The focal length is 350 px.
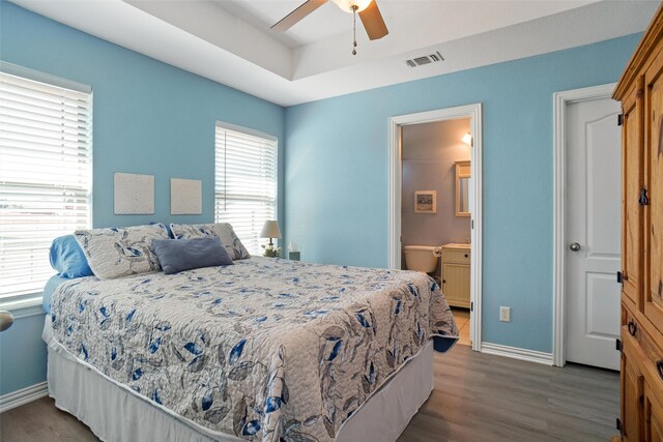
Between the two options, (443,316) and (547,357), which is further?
(547,357)

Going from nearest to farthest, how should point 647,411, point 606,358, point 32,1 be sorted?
point 647,411
point 32,1
point 606,358

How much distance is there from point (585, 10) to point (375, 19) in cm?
149

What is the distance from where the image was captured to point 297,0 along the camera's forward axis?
9.14 feet

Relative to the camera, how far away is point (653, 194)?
1.19m

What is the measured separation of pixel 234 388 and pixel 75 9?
106 inches

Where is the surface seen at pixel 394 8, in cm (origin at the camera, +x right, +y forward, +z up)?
(51, 289, 173)

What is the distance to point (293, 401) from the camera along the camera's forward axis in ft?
3.76

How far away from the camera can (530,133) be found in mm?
3053

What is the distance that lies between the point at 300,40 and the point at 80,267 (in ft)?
8.84

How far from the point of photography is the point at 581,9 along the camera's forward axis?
2.38 metres

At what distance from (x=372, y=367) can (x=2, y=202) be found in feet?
8.37

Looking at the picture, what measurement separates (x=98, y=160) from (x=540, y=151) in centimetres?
359

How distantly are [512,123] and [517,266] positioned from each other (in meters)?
1.26

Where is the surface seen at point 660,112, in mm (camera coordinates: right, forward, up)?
(1028, 1108, 340)

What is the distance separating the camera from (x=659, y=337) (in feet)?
3.60

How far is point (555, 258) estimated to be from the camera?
116 inches

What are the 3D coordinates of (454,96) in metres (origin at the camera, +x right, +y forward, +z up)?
(1.18, 3.42, 1.20)

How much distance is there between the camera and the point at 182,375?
1.42m

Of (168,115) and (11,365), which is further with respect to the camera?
(168,115)

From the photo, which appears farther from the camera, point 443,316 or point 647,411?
point 443,316

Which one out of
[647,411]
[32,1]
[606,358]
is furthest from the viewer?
[606,358]

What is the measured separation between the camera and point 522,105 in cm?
309
